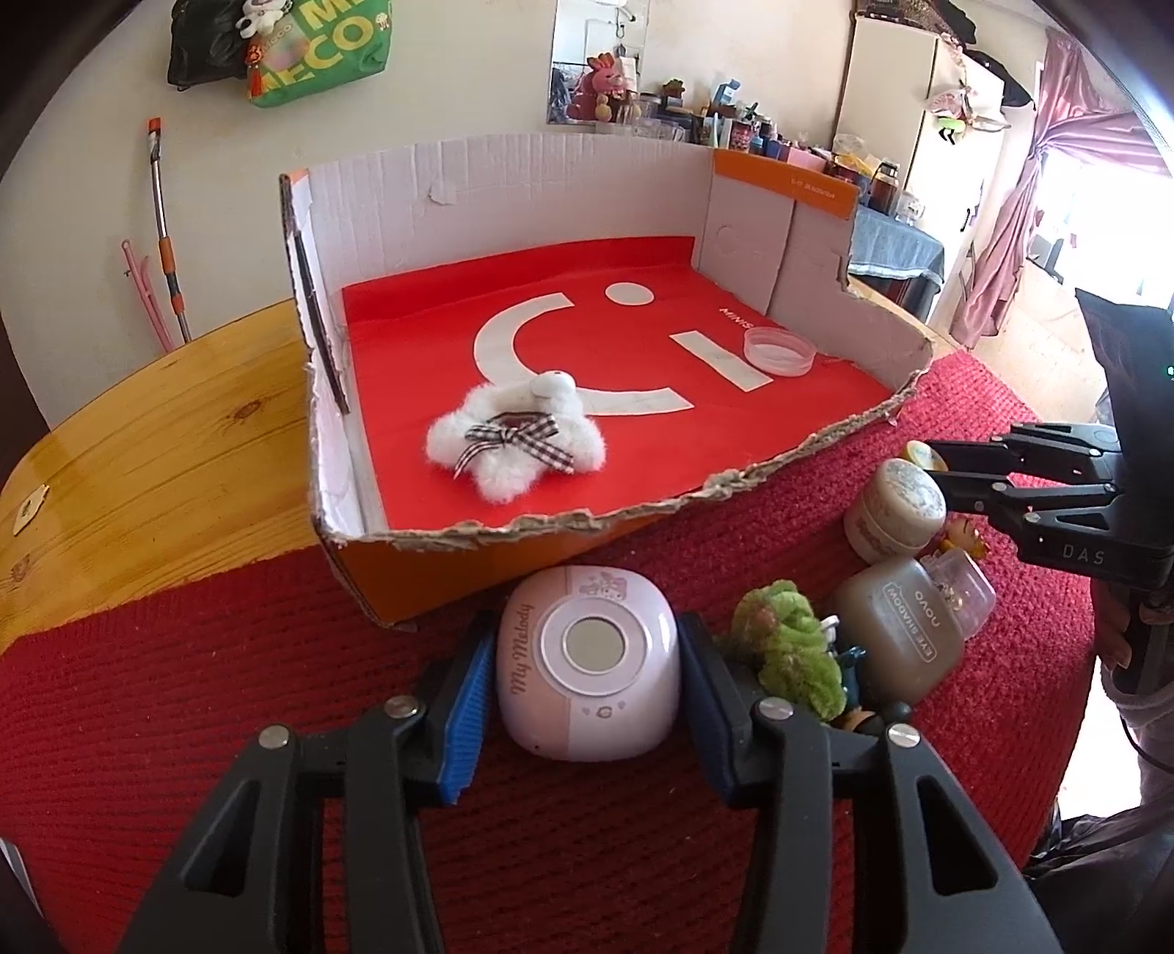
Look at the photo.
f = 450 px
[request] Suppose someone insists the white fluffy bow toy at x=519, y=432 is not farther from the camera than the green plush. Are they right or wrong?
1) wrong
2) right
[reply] 1
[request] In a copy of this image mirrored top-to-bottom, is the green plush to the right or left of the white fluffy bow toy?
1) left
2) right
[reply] 2
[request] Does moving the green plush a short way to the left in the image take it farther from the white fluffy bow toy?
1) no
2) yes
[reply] 1
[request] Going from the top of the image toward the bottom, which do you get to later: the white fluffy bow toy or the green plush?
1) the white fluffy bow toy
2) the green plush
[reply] 2
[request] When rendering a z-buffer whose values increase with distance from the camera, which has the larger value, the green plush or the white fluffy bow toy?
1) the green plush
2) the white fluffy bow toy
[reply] 2
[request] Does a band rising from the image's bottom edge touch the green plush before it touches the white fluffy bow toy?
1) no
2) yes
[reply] 2
